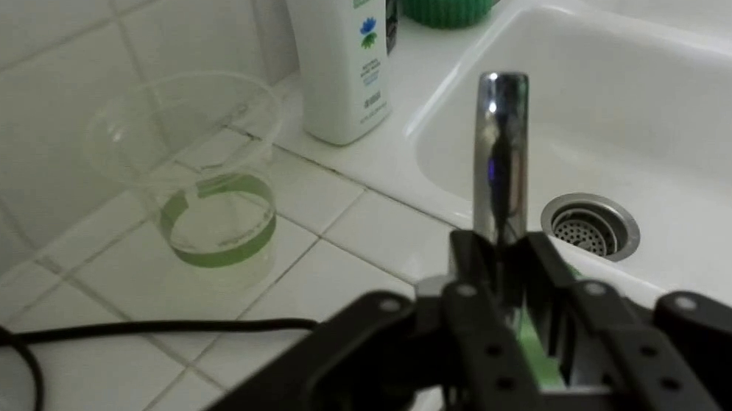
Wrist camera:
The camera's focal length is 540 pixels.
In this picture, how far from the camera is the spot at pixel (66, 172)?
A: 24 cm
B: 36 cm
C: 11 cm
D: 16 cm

B

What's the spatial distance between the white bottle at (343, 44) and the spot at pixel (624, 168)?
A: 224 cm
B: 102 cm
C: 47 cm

C

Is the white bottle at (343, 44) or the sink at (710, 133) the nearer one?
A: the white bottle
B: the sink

A

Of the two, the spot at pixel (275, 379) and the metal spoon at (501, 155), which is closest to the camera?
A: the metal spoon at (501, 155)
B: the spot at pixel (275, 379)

B

